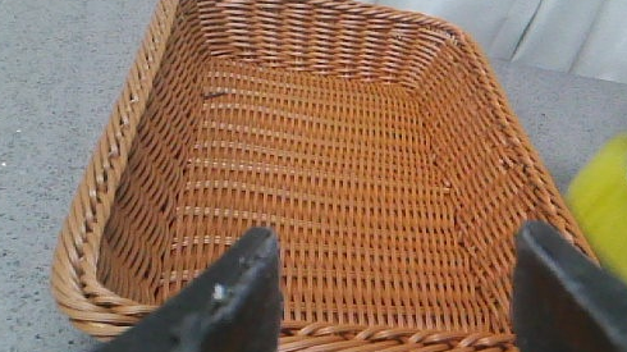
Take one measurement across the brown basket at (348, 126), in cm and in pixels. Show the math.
True size ≈ 24.2 cm
Opposite edges: (98, 142), (587, 243)
Size in pixels = √((587 − 98)² + (243 − 142)²) = 499 px
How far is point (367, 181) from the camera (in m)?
0.41
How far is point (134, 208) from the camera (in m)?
0.29
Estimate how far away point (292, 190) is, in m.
0.38
